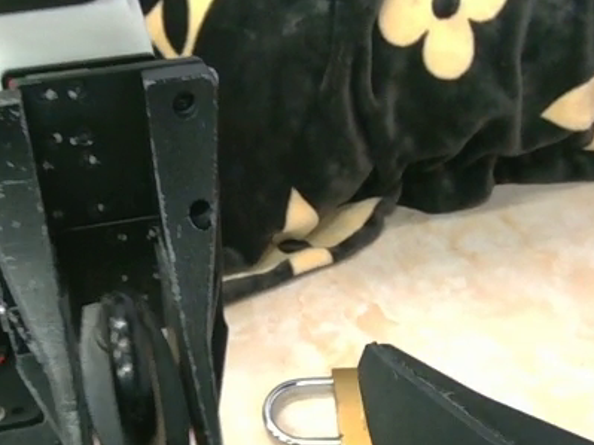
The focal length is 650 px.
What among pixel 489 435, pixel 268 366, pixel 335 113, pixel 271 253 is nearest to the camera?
pixel 489 435

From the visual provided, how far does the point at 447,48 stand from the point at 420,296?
19.5 cm

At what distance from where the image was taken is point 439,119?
0.543 meters

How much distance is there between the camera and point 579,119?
1.932 ft

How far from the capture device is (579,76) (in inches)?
22.56

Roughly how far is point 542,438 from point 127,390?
3.71 inches

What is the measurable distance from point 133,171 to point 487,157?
1.473 feet

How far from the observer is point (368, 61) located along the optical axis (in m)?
0.511

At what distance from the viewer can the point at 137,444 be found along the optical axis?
5.97 inches

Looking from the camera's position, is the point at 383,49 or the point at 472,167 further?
the point at 472,167

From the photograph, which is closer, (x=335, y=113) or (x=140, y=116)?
(x=140, y=116)

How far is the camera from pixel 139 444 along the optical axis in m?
0.152

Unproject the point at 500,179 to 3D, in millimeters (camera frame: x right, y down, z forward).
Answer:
(186, -39, 643)

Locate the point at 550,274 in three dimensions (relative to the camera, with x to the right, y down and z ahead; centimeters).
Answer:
(20.1, 4.3, 55.5)

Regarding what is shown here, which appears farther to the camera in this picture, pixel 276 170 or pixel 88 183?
pixel 276 170

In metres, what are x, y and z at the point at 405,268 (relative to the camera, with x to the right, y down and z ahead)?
(0.089, 0.040, 0.564)

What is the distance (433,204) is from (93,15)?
459 mm

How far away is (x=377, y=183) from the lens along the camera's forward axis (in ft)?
1.889

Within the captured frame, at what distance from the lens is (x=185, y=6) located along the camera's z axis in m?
0.519

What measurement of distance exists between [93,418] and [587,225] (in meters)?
0.537

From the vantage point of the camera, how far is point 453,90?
538 mm

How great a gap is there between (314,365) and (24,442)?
221mm

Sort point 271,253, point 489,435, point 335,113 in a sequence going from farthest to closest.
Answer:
point 271,253 > point 335,113 > point 489,435
